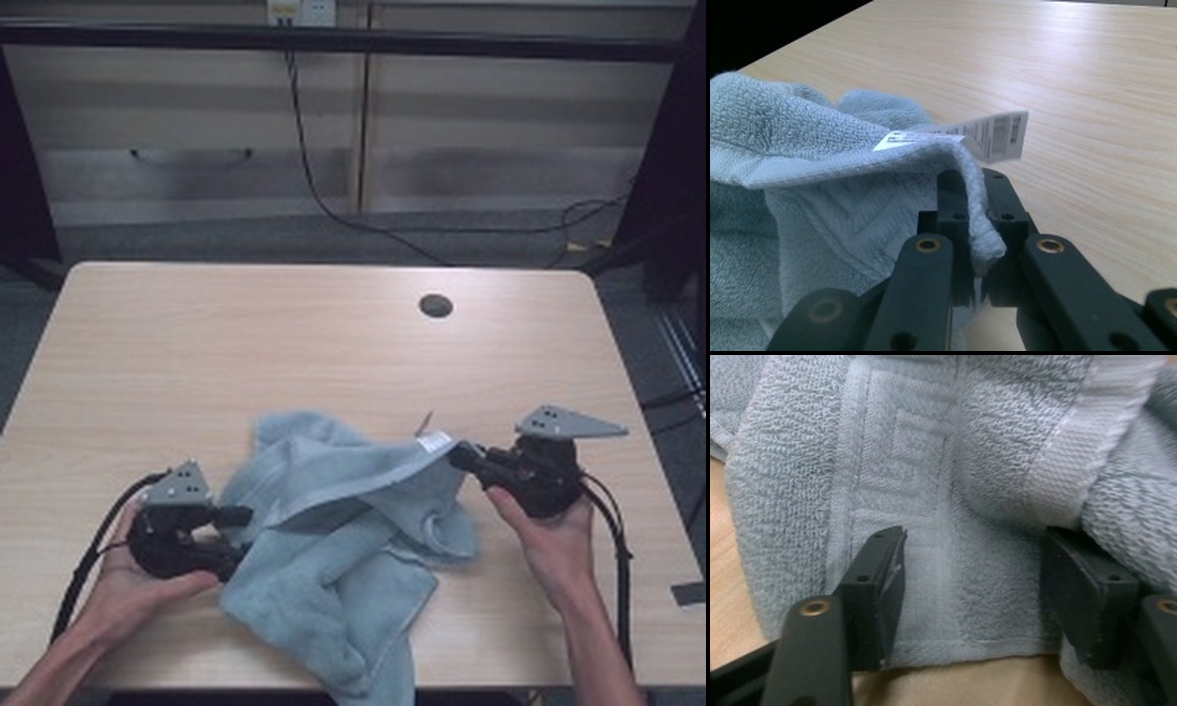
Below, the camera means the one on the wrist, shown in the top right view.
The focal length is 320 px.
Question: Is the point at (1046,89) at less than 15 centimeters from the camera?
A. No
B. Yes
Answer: A

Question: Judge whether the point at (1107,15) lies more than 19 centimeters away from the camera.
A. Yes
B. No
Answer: A

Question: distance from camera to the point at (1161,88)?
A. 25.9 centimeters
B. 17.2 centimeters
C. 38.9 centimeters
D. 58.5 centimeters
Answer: A

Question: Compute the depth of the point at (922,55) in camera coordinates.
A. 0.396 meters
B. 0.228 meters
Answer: A

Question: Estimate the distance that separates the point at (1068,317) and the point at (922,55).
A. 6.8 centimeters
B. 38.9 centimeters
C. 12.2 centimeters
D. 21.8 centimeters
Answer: B

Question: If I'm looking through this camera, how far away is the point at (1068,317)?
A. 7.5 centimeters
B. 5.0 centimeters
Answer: B

